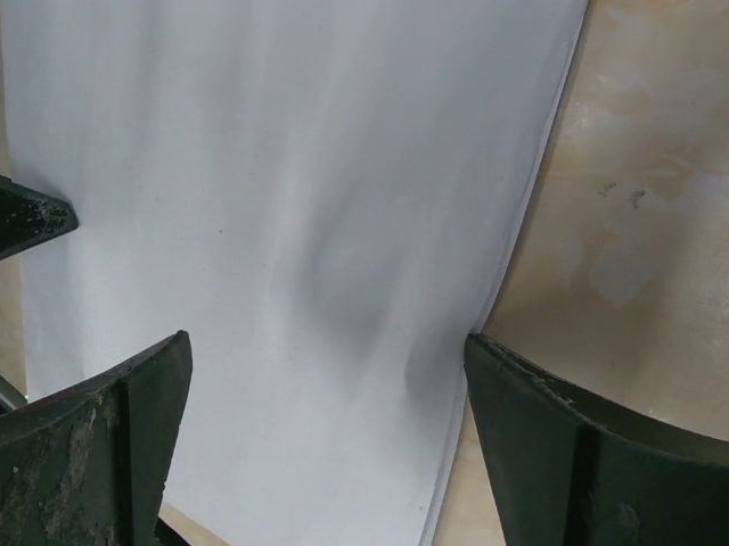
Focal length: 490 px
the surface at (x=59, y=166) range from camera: 22 centimeters
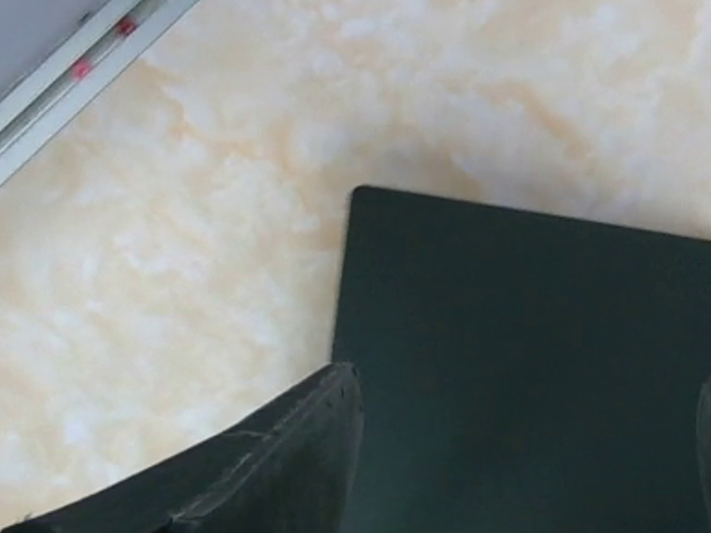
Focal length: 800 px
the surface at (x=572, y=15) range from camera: 37 centimeters
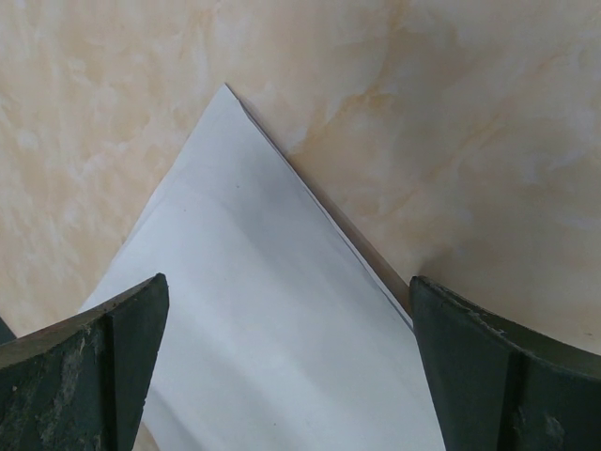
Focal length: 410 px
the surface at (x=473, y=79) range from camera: 12 centimeters
